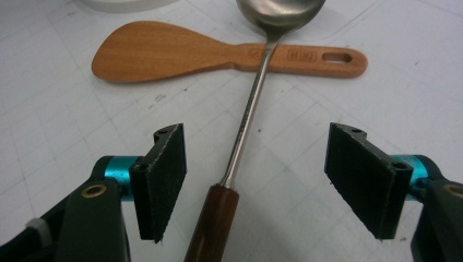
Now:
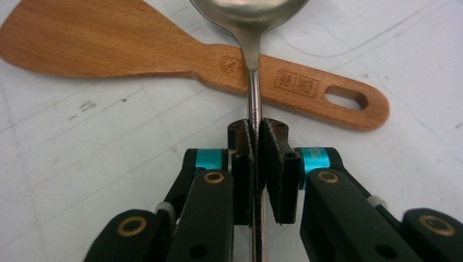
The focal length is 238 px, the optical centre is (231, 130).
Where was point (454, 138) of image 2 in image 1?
[415, 70]
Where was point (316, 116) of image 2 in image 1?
[319, 72]
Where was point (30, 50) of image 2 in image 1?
[115, 70]
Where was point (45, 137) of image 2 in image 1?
[134, 121]
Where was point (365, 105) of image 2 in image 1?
[350, 59]
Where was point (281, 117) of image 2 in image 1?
[296, 80]
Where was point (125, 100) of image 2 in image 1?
[185, 90]
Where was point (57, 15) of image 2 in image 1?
[128, 47]
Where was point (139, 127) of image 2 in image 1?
[199, 103]
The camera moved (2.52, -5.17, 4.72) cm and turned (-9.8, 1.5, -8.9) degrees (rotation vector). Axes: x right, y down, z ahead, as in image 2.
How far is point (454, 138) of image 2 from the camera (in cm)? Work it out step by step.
Match in image 1: (415, 70)
Lens distortion: small
With the camera's turn undone = (415, 70) rotated by (9.8, -1.5, 8.9) degrees = (424, 57)
Shift in y = 57 - 138 = -81 px
Pixels from centre = 57 - 130 = -73 px
Depth = (focal length × move down - pixels from centre × move ahead) / shift = (238 × (-5.17) - (-73) × 4.72) / (-81) = (-1230.46 - (-344.56)) / (-81) = -885.9 / (-81) = 10.9 cm
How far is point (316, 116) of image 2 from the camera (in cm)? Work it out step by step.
Match in image 1: (319, 72)
Lens distortion: small
With the camera's turn undone = (319, 72) rotated by (9.8, -1.5, 8.9) degrees = (328, 42)
Shift in y = 42 - 116 = -74 px
Pixels from centre = 42 - 130 = -88 px
Depth = (focal length × move down - pixels from centre × move ahead) / shift = (238 × (-5.17) - (-88) × 4.72) / (-74) = (-1230.46 - (-415.36)) / (-74) = -815.1 / (-74) = 11.0 cm
